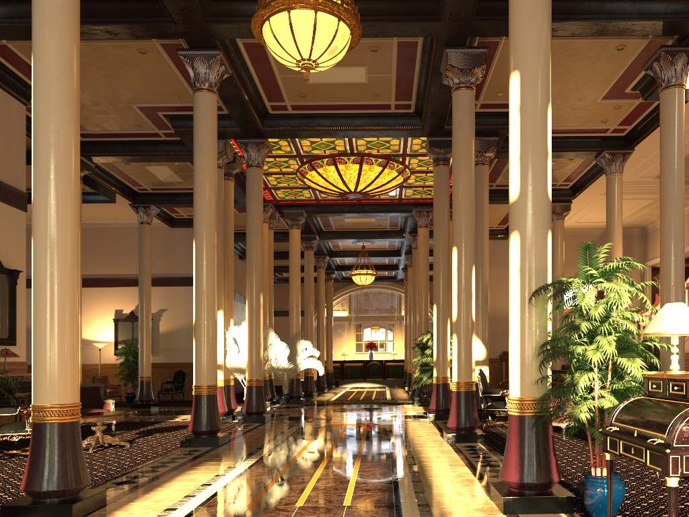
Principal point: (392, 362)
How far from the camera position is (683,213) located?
29.2 feet

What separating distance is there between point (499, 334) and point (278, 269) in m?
12.5

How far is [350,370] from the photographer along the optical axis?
3121 cm

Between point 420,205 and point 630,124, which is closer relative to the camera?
point 630,124

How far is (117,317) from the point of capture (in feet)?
67.3

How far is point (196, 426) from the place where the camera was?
343 inches

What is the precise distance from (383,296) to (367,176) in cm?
1980

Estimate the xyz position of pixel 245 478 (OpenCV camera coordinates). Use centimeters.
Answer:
(-154, 124, 628)

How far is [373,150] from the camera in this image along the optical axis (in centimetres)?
1366

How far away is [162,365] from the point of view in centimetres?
2051

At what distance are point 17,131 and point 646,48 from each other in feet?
35.1

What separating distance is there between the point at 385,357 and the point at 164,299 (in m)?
15.8

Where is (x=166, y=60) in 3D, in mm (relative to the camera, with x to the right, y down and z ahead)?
(-3723, -4932, 9541)

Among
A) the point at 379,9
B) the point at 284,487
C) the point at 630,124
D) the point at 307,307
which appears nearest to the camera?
the point at 284,487

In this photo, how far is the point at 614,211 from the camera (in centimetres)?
1313

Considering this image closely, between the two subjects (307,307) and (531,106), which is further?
(307,307)

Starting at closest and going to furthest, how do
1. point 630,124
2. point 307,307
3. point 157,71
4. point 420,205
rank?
point 157,71, point 630,124, point 420,205, point 307,307

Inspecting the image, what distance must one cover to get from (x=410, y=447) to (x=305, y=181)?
30.5 ft

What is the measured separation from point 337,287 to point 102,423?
26159 mm

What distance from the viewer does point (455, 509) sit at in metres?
4.81

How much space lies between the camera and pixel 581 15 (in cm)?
805

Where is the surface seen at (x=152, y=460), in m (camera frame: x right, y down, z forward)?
(-3.04, 1.26, 7.52)
